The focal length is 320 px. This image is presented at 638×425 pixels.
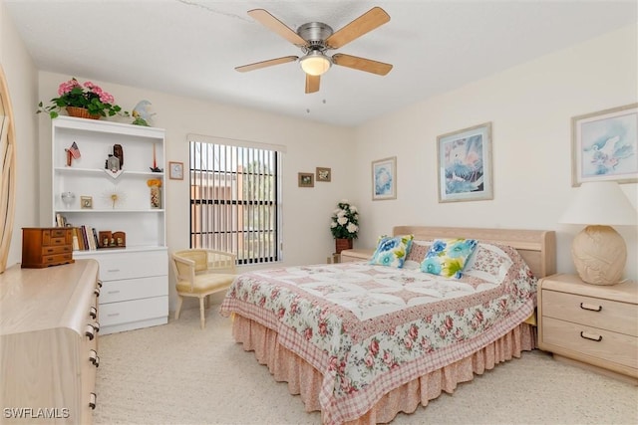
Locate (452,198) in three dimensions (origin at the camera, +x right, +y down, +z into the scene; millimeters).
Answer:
(1566, -164, 3758)

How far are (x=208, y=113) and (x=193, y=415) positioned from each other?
340cm

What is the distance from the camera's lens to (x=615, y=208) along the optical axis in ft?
7.49

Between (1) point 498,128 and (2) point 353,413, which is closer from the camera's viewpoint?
(2) point 353,413

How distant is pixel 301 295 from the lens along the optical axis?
7.11 ft

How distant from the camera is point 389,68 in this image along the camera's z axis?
2.44 meters

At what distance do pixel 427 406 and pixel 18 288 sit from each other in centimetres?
223

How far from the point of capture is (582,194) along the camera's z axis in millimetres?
2434

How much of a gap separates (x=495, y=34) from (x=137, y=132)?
352 cm

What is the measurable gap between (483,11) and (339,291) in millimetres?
2240

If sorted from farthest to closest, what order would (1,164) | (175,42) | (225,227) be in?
(225,227), (175,42), (1,164)

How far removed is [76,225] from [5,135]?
163 centimetres

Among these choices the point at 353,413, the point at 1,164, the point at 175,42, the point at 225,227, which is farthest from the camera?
the point at 225,227

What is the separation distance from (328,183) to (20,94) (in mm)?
3638

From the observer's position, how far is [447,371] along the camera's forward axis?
2.02 metres

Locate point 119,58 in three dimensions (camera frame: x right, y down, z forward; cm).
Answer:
(-183, -142, 293)

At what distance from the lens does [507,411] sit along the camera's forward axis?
1879 mm

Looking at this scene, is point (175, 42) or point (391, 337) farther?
point (175, 42)

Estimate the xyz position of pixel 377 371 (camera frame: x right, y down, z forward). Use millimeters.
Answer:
(307, 839, 1680)

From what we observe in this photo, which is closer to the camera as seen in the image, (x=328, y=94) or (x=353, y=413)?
(x=353, y=413)

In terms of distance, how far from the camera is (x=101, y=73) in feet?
10.6

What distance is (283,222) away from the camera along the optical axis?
185 inches

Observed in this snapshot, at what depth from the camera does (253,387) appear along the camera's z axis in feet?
7.19
